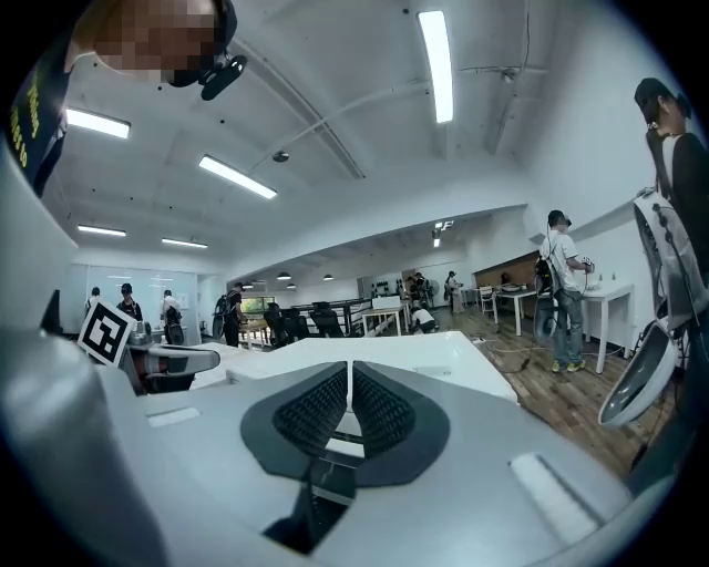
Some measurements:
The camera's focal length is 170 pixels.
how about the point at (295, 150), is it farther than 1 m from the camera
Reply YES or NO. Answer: YES.
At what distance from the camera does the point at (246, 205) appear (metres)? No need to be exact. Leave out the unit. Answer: 3.4
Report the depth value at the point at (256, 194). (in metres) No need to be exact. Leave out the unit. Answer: 3.1
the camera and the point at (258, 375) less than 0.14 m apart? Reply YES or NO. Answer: NO.
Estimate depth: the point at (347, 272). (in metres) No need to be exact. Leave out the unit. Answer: 5.2
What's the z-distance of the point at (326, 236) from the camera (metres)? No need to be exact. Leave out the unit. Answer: 3.3
